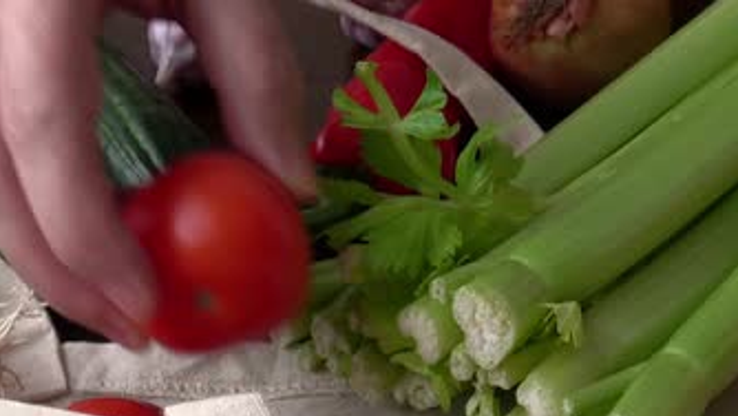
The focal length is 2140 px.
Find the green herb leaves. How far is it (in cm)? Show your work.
Position in the image: (429, 195)
Edges: (359, 65), (460, 264)
Apparent size = √((460 − 359)² + (264 − 65)²) = 223 px
True size ≈ 7.6 cm
Depth = focal length × true size ÷ apparent size = 2140 × 7.6 ÷ 223 = 72.9 cm
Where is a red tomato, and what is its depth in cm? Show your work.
Position in the image: (222, 251)
Edges: (199, 153), (239, 341)
Apparent size = √((239 − 199)² + (341 − 153)²) = 192 px
True size ≈ 5.7 cm
Depth = focal length × true size ÷ apparent size = 2140 × 5.7 ÷ 192 = 63.5 cm
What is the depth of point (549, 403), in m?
0.711
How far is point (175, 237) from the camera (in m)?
0.634
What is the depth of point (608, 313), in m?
0.742
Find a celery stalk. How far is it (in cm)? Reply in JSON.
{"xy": [686, 266], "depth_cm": 76.1}
